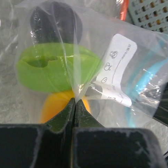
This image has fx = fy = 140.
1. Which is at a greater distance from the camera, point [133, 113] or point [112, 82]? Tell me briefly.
Point [133, 113] is farther.
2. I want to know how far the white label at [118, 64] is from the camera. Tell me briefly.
Roughly 6.9 inches from the viewpoint.
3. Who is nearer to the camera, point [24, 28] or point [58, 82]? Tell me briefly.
That's point [58, 82].
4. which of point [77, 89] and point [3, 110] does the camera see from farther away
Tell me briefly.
I'd go with point [3, 110].
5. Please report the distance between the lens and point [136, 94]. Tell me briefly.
Looks like 7.7 inches.
